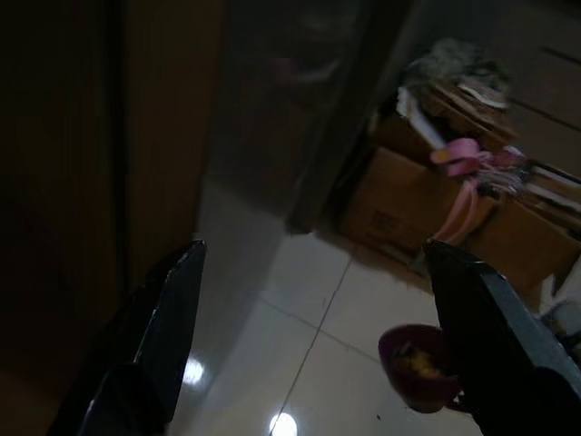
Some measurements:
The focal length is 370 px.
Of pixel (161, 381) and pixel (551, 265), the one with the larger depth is pixel (551, 265).
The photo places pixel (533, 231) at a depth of 100.1 centimetres.
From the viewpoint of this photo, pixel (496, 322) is 7.2 centimetres away.
